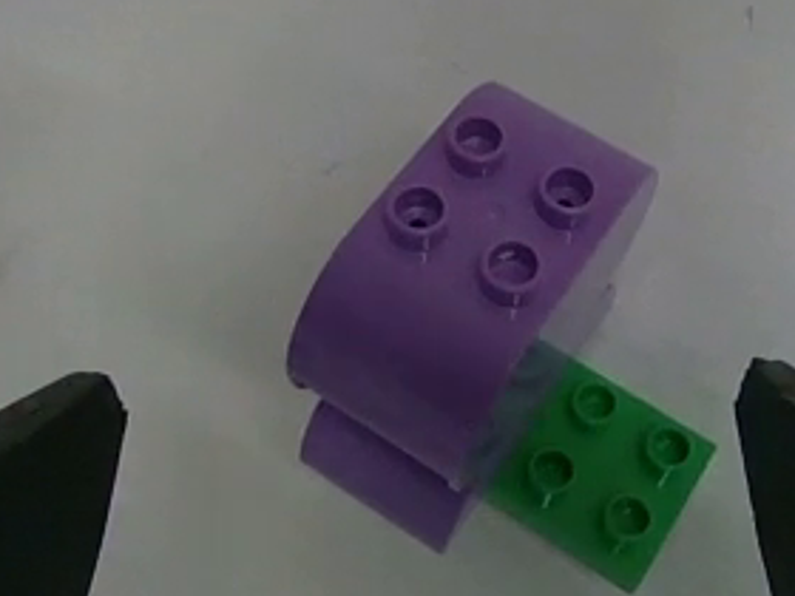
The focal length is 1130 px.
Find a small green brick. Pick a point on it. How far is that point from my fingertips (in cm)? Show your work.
Where the fingertips would meet: at (426, 391), depth ≈ 14.9 cm
Small green brick: at (603, 478), depth ≈ 20.7 cm
Ahead = object depth - fingertip depth = 20.7 - 14.9 = 5.8 cm
Right of the fingertips ≈ 3.1 cm
Down from the fingertips ≈ 2.4 cm
Distance = sqrt(ahead^2 + right^2 + down^2) = sqrt(5.8^2 + 3.1^2 + 2.4^2) = 7.0 cm
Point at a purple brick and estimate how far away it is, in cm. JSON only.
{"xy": [469, 273], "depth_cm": 16.0}
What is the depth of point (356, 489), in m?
0.197
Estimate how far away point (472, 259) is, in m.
0.161
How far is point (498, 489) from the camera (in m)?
0.205
